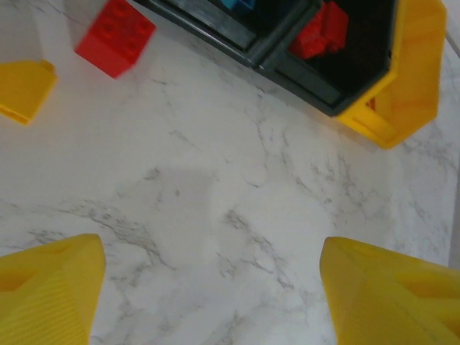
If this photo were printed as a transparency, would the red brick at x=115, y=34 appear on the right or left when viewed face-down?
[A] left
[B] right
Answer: [B] right
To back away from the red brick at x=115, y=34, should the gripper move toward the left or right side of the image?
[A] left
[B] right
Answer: [B] right
